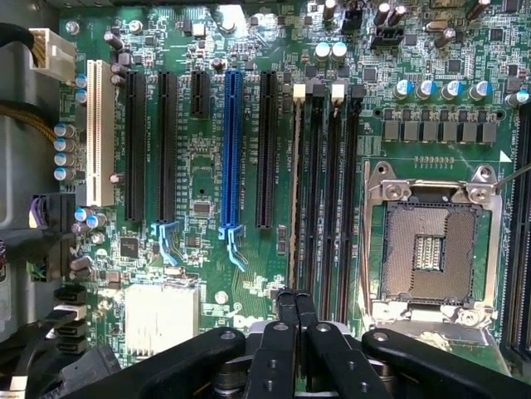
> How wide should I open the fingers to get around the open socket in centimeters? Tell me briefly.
Just about 7.6 cm.
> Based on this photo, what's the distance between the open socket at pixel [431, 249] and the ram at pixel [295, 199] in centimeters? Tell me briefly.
Just about 8.4 cm.
